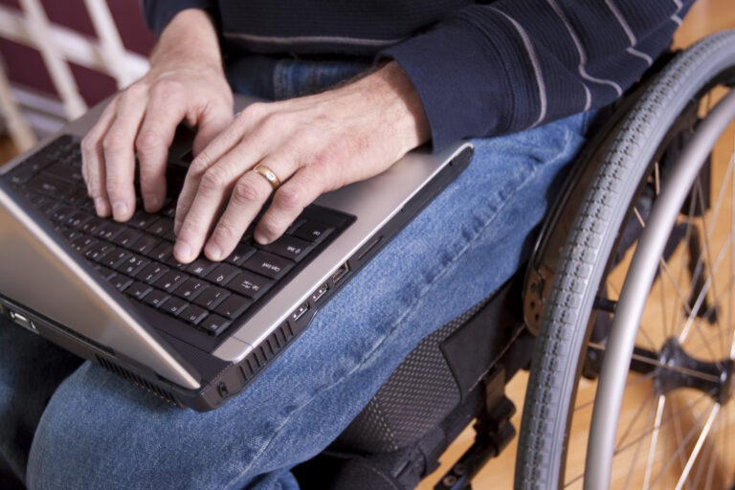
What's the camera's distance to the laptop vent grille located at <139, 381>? approx. 0.629 m
